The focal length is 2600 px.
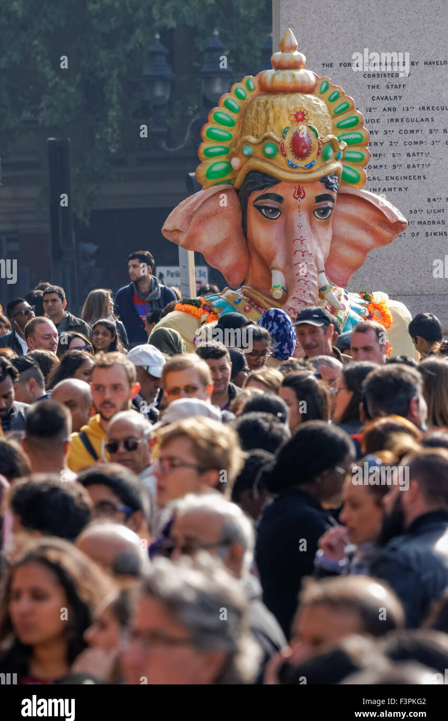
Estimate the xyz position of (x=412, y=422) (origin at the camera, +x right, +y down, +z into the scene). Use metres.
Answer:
(0.74, 0.24, 10.20)

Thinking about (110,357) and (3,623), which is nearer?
(3,623)

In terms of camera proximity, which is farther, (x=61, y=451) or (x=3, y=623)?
(x=61, y=451)

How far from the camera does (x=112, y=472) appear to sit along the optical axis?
8.08 metres

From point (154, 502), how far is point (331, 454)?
3.47 feet

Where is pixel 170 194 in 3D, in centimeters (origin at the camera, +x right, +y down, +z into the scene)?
(-108, -332, 5207)

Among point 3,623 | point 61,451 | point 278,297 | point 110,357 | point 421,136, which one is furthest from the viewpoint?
point 421,136

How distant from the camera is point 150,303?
786 inches

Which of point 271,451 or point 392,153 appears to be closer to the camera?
point 271,451

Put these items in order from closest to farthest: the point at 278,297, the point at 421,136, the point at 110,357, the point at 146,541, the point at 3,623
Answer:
1. the point at 3,623
2. the point at 146,541
3. the point at 110,357
4. the point at 278,297
5. the point at 421,136

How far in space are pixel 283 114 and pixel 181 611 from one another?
44.6 ft

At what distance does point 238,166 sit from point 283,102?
674mm

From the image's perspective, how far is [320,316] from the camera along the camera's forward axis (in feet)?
48.6

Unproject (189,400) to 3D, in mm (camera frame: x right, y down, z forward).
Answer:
(-139, 159, 10367)

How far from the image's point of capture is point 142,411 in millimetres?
12656

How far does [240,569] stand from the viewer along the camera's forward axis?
6.64 metres

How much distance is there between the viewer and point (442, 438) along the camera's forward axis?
8.48 meters

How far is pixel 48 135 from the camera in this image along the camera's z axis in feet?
164

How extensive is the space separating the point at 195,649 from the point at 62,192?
25.2 meters

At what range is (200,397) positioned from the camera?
36.6 ft

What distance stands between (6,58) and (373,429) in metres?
34.9

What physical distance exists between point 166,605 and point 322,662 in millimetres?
512

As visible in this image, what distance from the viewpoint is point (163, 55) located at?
41.5 meters
